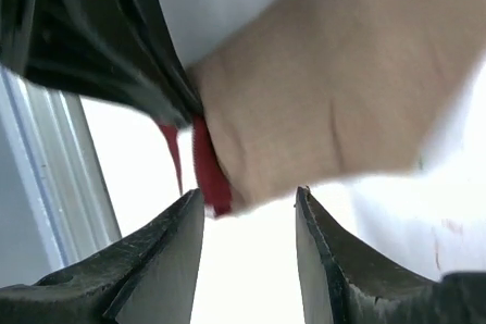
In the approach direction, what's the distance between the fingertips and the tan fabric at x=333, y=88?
0.061 metres along the approach axis.
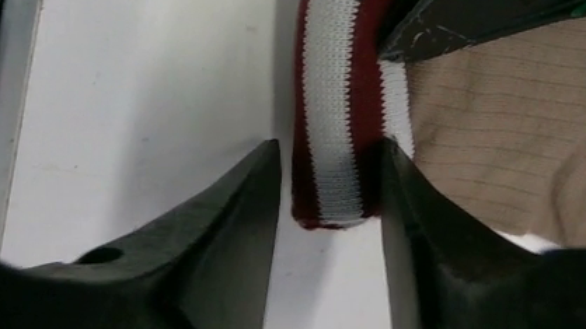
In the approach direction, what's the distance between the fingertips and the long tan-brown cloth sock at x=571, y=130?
0.023 metres along the approach axis.
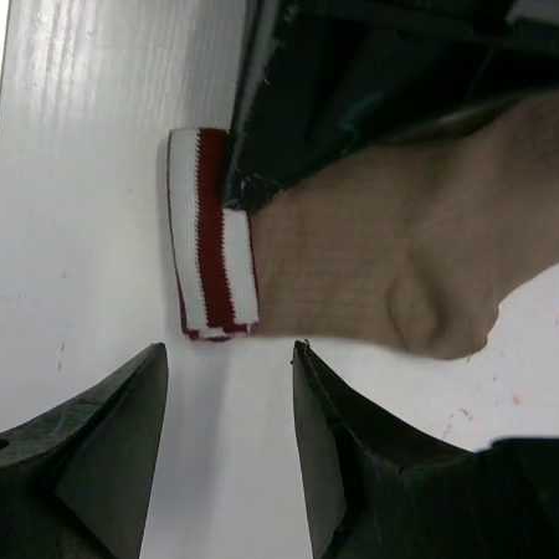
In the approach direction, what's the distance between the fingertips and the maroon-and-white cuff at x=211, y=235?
0.053 metres along the approach axis.
